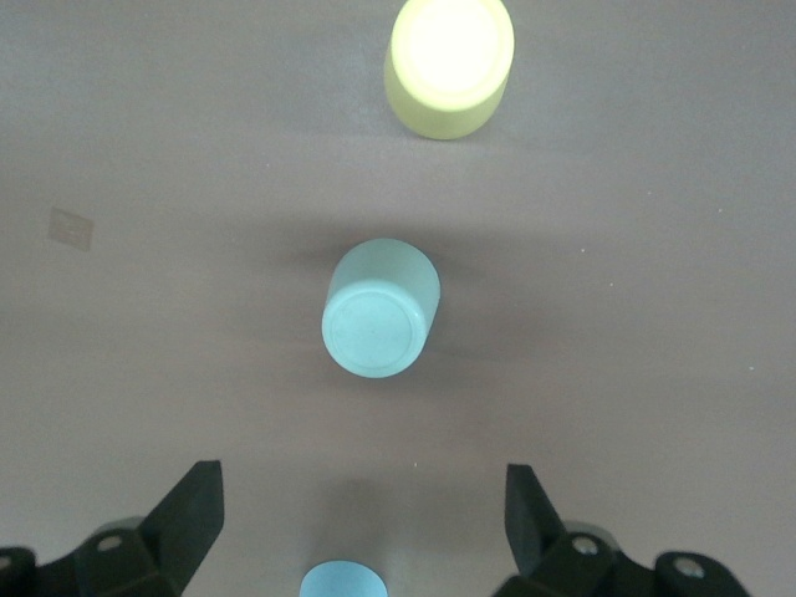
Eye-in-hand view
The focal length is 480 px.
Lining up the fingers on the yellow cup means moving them 3.5 cm right and 16.8 cm up.
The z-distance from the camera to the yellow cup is 21.8 cm.
